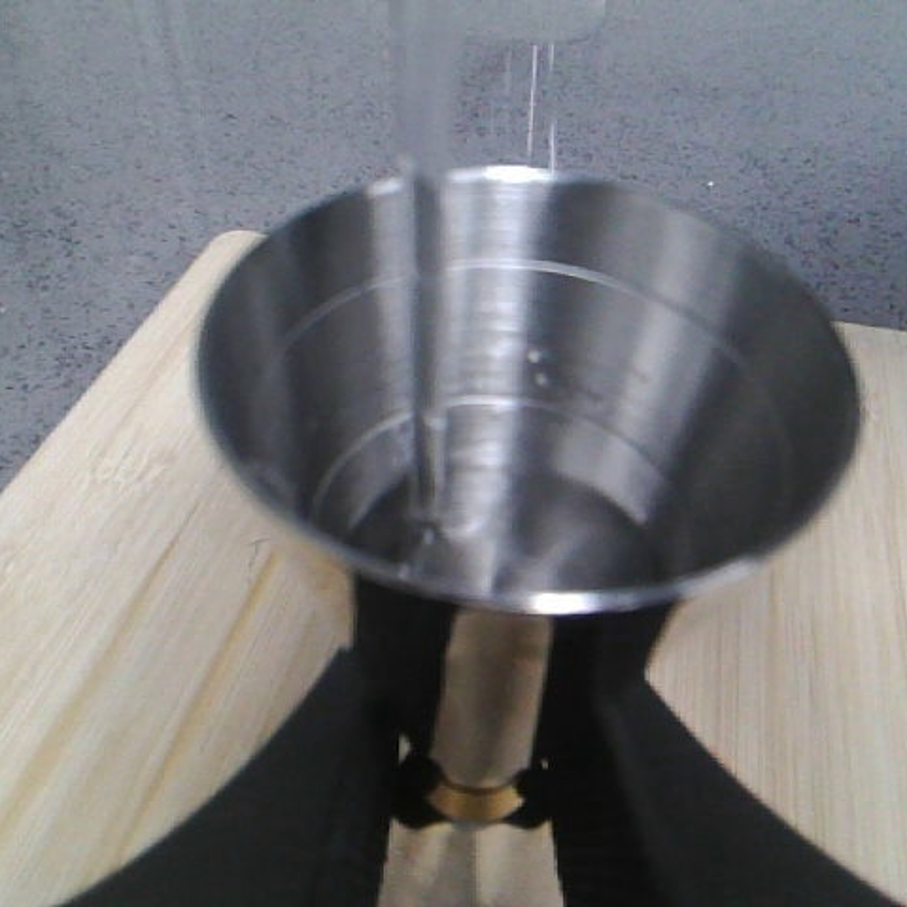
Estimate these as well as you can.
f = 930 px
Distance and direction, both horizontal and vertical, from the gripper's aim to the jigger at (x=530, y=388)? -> 0.5 cm to the right and 4.1 cm up should do it.
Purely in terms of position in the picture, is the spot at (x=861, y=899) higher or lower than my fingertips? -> In the picture, the spot at (x=861, y=899) appears lower than the fingertips.
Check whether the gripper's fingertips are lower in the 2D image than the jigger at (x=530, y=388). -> Yes.
